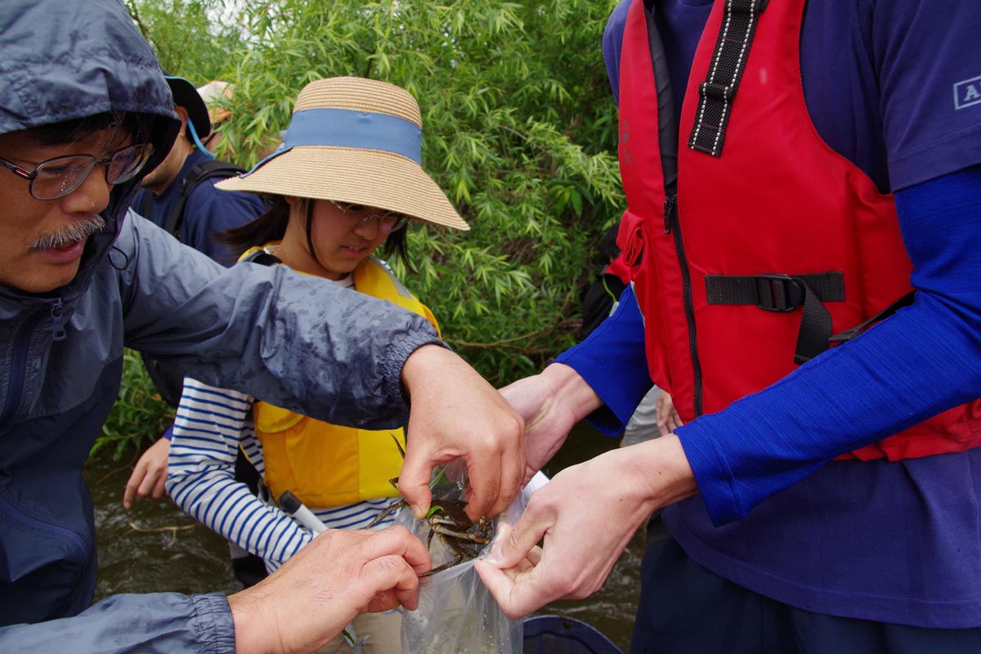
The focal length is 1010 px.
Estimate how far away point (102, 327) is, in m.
1.156
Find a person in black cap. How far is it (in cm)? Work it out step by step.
Pixel: (190, 226)
Edge pixels: (152, 496), (196, 90)
Apparent size = sqrt((196 - 152)^2 + (496 - 90)^2) = 408 px
Actual size: about 76.7 cm
Depth = focal length * actual size / apparent size = 1010 * 76.7 / 408 = 189.9 cm
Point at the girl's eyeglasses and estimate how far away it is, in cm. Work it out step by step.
Pixel: (368, 216)
Edge pixels: (329, 201), (406, 222)
Apparent size = sqrt((406 - 329)^2 + (222 - 201)^2) = 80 px
Actual size: about 12.2 cm
Depth = focal length * actual size / apparent size = 1010 * 12.2 / 80 = 154.0 cm
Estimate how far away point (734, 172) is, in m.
1.025
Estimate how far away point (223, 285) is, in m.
1.230
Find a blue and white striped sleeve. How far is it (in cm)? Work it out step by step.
Pixel: (216, 476)
Edge pixels: (185, 379), (271, 566)
Apparent size = sqrt((271 - 185)^2 + (566 - 379)^2) = 206 px
Actual size: about 28.9 cm
Depth = focal length * actual size / apparent size = 1010 * 28.9 / 206 = 141.7 cm
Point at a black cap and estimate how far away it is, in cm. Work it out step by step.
Pixel: (190, 104)
Edge pixels: (172, 75), (209, 133)
Apparent size = sqrt((209 - 172)^2 + (133 - 75)^2) = 69 px
Actual size: about 12.5 cm
Depth = focal length * actual size / apparent size = 1010 * 12.5 / 69 = 183.0 cm
